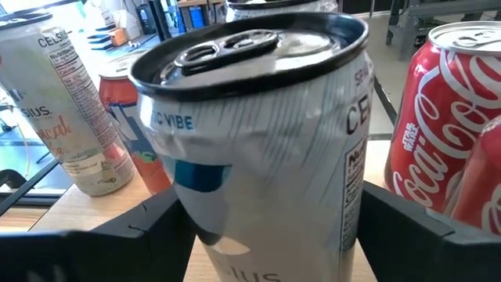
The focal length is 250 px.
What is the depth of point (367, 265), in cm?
17.0
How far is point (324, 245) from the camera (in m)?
0.073
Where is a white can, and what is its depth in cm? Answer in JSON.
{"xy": [266, 157], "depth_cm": 5.4}
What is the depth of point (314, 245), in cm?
7.2
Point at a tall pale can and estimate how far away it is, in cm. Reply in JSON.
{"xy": [58, 110], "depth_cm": 19.0}
